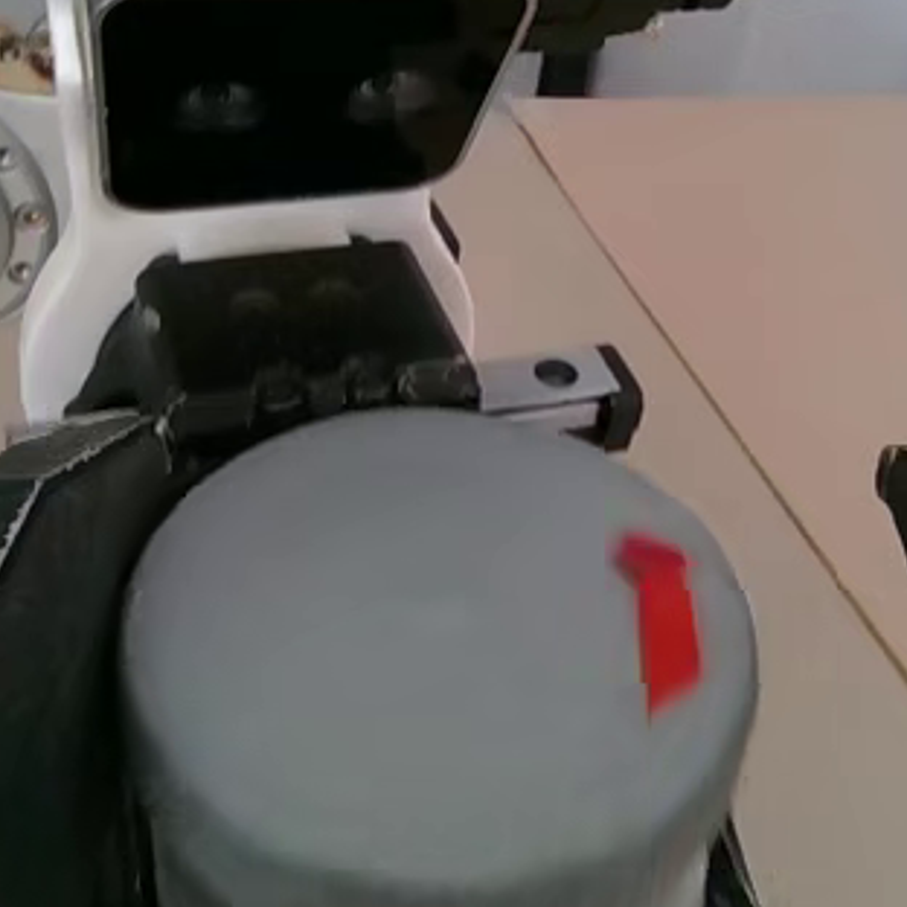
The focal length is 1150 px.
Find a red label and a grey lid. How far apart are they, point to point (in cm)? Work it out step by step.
Red label: pixel (649, 562), depth ≈ 9.1 cm
Grey lid: pixel (385, 690), depth ≈ 7.9 cm
Offset in the image plane ≈ 2.1 cm
Depth offset = 9.1 - 7.9 = 1.2 cm
Distance = sqrt(offset in the image plane^2 + depth offset^2) = sqrt(2.1^2 + 1.2^2) = 2.4 cm
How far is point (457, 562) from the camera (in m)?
0.091
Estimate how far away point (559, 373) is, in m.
0.158
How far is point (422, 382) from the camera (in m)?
0.135
